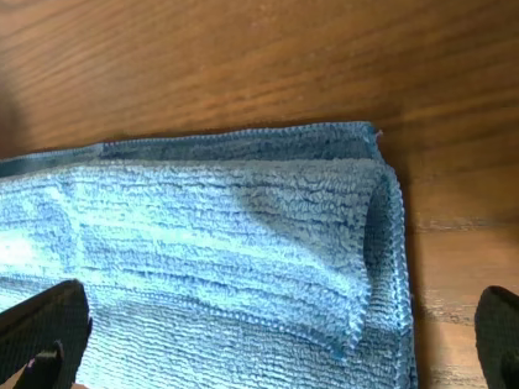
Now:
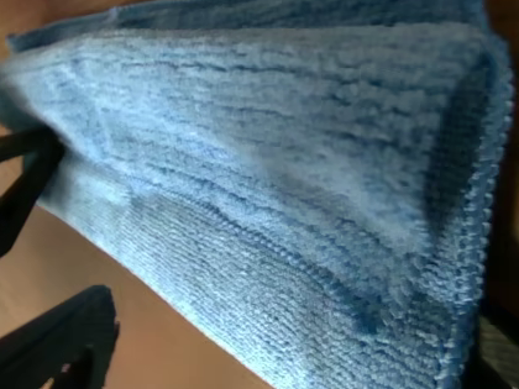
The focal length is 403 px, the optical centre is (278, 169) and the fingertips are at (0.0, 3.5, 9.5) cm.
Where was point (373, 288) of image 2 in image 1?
[339, 326]
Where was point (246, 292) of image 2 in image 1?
[231, 363]
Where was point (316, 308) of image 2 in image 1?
[304, 353]
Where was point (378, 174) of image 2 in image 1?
[337, 242]
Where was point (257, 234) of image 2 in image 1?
[238, 312]
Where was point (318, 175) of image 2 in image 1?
[293, 253]
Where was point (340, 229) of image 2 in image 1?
[308, 291]
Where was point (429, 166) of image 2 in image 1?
[365, 234]
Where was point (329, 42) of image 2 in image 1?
[297, 169]
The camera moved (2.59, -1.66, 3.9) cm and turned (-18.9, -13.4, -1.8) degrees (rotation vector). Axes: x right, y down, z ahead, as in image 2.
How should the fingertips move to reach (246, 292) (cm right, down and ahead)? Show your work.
Same point in image 1: (231, 363)
Lens distortion: small
Corrected for the turn = (231, 363) rotated by (18.9, 13.4, 1.8) degrees = (323, 217)
Disparity in x = 323 − 246 = 77 px
Pixels from centre = 323 − 278 = 45 px
Depth = (focal length × move right − pixels from centre × move ahead) / disparity = (403 × 2.59 − 45 × 3.9) / 77 = (1043.77 − 175.5) / 77 = 868.27 / 77 = 11.3 cm
Right of the camera = (x − centre x) × depth / focal length = (246 − 278) × 11.3 / 403 = -0.9 cm
Down from the camera = (y − centre y) × depth / focal length = (292 − 169) × 11.3 / 403 = 3.4 cm
From the fingertips = (right, down, depth) − fingertips = (-0.9, 3.4, 11.3) − (0.0, 3.5, 9.5) = (-0.9, -0.1, 1.8) cm
Between the fingers? no
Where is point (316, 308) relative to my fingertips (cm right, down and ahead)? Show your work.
Same point in image 1: (304, 353)
Lens distortion: small
Corrected for the turn = (304, 353) rotated by (18.9, 13.4, 1.8) degrees = (392, 215)
Disparity in y = 215 − 308 = -93 px
Pixels from centre = 215 − 169 = 46 px
Depth = (focal length × move down − pixels from centre × move ahead) / disparity = (403 × (-1.66) − 46 × 3.9) / (-93) = (-668.98 − 179.4) / (-93) = -848.38 / (-93) = 9.1 cm
Right of the camera = (x − centre x) × depth / focal length = (316 − 278) × 9.1 / 403 = 0.9 cm
Down from the camera = (y − centre y) × depth / focal length = (308 − 169) × 9.1 / 403 = 3.1 cm
From the fingertips = (right, down, depth) − fingertips = (0.9, 3.1, 9.1) − (0.0, 3.5, 9.5) = (0.9, -0.4, -0.4) cm
Between the fingers? yes
